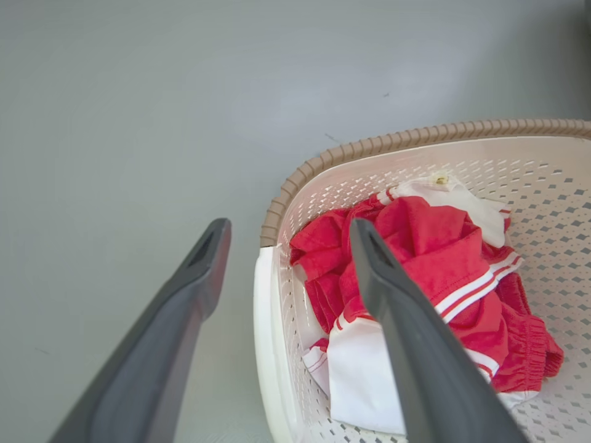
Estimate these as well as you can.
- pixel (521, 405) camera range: 24.1 centimeters
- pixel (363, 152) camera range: 18.8 centimeters
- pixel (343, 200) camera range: 25.7 centimeters
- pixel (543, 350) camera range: 23.4 centimeters
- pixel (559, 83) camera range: 36.9 centimeters
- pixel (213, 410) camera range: 27.8 centimeters
